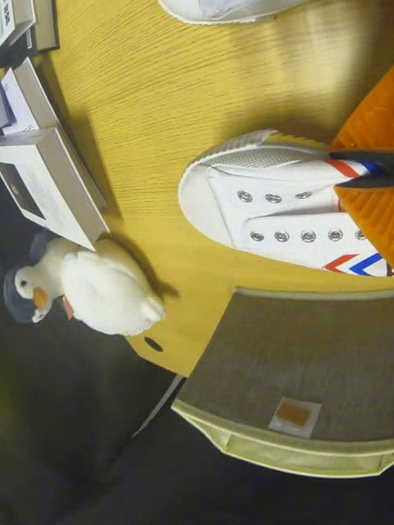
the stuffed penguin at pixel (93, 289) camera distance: 42.7 centimeters
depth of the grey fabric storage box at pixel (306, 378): 24.6 centimeters
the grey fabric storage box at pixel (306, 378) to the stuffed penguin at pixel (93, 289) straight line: 33.8 centimeters
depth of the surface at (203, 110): 24.0 centimeters
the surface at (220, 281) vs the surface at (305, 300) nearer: the surface at (305, 300)
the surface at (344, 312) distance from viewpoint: 28.2 centimeters
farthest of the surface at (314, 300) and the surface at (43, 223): the surface at (43, 223)
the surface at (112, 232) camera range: 46.8 centimeters
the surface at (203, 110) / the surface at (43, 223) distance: 39.5 centimeters
